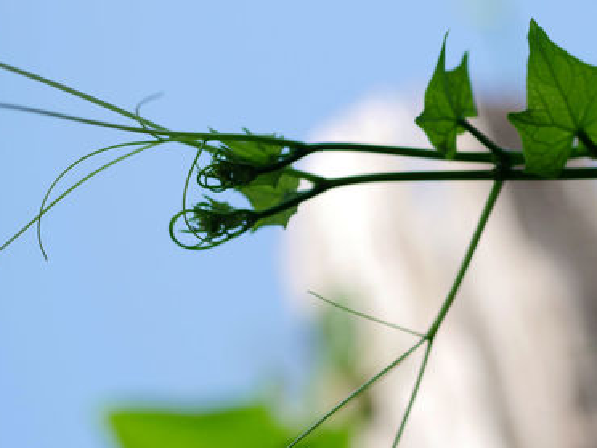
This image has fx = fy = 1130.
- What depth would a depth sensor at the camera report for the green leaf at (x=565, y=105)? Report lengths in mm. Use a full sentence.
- The estimated depth of the green leaf at (x=565, y=105) from the camera is 313 mm.
